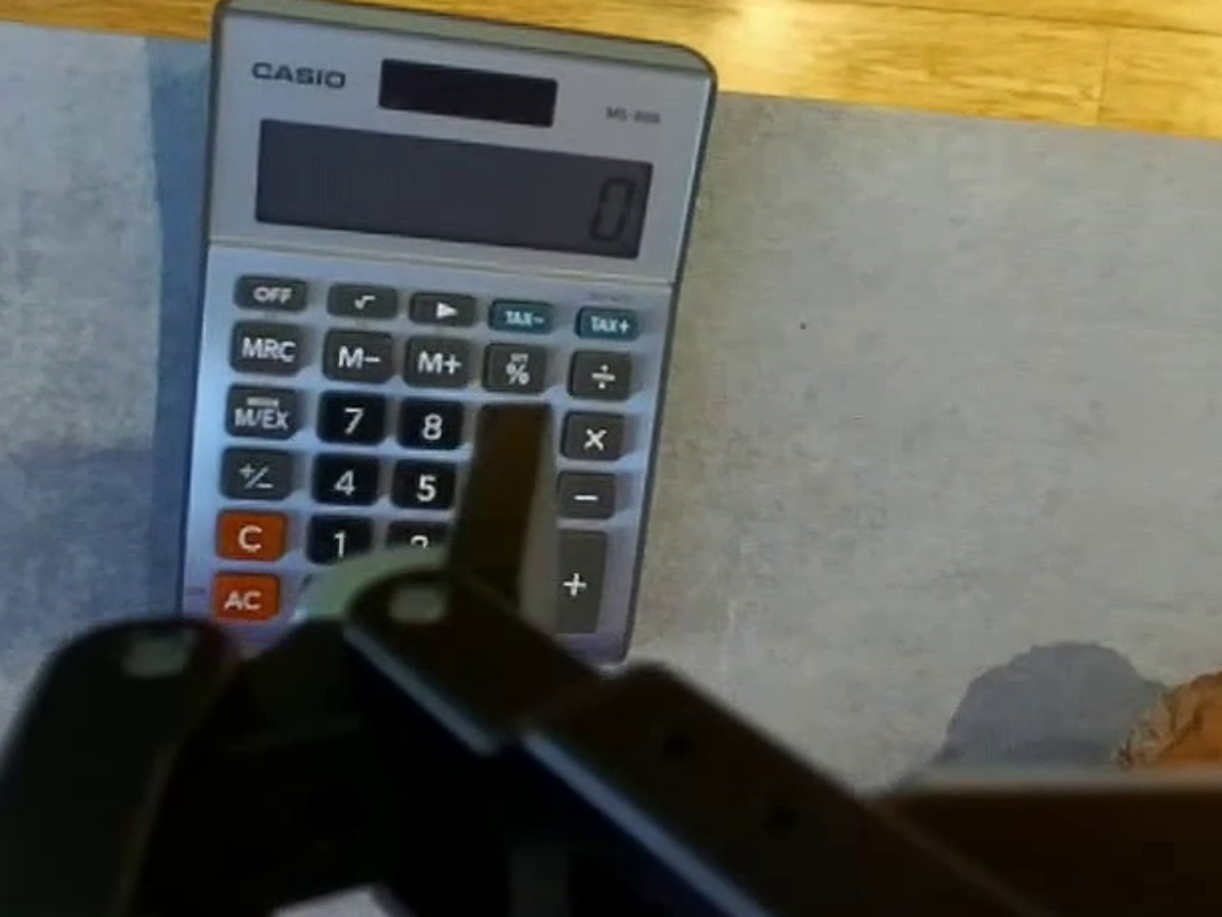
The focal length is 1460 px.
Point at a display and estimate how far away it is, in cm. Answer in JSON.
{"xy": [448, 186], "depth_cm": 31.0}
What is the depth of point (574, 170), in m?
0.31
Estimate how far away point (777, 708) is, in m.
0.37
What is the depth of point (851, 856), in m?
0.08
